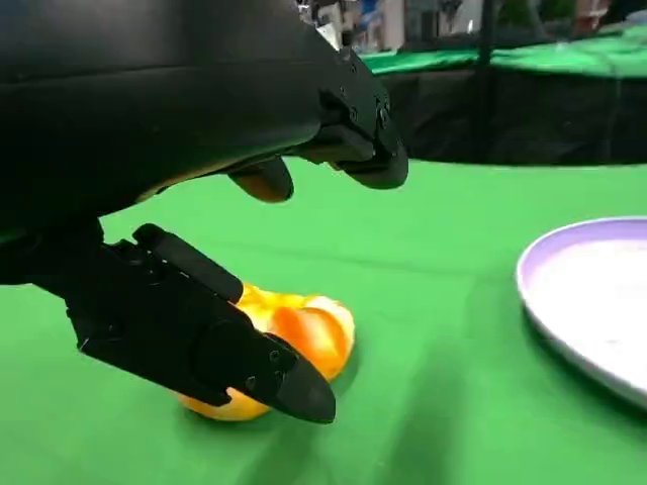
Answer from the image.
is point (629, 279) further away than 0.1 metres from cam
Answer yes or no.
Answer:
Yes.
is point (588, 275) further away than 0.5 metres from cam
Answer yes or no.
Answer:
No.
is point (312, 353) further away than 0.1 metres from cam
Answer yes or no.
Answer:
Yes.
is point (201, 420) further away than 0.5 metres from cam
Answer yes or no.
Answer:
No.
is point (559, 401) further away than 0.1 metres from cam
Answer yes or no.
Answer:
Yes.
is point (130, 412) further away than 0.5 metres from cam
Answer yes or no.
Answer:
No.
